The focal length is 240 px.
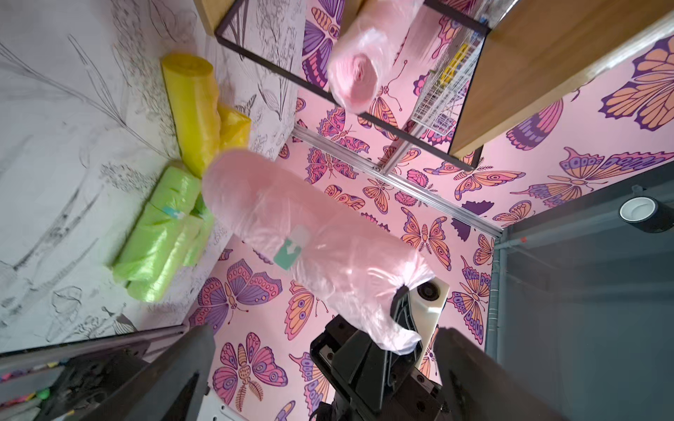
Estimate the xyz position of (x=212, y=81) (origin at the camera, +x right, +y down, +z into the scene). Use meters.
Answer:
(-0.128, -0.133, 0.267)

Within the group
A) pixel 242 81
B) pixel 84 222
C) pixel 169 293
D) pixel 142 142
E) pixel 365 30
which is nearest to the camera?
pixel 365 30

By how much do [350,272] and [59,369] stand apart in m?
0.399

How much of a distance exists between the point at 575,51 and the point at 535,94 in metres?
0.032

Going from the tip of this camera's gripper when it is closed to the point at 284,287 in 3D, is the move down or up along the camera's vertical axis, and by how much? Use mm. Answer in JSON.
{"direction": "down", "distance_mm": 195}

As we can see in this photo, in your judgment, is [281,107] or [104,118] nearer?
[104,118]

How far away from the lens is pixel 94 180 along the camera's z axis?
0.764 ft

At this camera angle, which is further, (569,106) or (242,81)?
(569,106)

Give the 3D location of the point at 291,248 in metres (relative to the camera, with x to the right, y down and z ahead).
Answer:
(-0.020, 0.023, 0.140)

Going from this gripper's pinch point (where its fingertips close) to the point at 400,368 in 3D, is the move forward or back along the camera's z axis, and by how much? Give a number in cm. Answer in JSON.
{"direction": "forward", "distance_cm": 8.5}

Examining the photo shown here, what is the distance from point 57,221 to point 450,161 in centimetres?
41.6

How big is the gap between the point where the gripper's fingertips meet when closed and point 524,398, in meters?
0.062

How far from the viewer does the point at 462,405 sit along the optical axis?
8.4 centimetres

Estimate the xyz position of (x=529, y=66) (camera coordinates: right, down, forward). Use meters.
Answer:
(0.190, -0.122, 0.220)

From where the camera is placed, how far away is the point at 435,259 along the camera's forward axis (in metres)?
0.921

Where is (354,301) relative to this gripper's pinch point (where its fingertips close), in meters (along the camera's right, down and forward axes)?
(0.016, 0.003, 0.045)

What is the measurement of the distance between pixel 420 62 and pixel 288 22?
341mm

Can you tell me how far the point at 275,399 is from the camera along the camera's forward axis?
2.173 feet

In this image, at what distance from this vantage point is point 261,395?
659mm

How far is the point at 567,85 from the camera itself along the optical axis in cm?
17.1

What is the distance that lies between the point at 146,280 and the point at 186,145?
0.585ft

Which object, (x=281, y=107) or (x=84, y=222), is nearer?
(x=84, y=222)

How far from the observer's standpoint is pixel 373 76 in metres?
0.188

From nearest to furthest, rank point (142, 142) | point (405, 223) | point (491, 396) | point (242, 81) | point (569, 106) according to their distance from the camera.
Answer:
point (491, 396) < point (142, 142) < point (242, 81) < point (569, 106) < point (405, 223)

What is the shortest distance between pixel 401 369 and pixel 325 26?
69.9 cm

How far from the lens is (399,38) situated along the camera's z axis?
204 mm

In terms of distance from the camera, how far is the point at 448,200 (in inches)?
39.30
